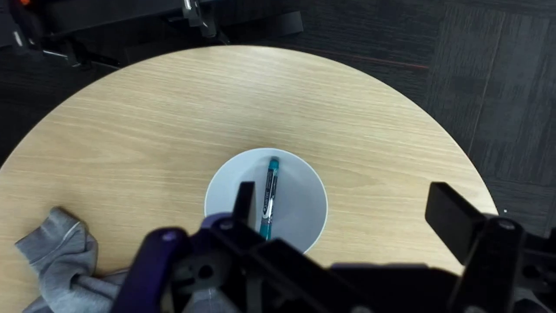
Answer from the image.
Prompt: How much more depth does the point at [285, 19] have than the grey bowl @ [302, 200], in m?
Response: 0.653 m

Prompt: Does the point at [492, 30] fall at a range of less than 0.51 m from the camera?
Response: nope

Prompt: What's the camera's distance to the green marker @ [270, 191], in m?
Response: 0.489 m

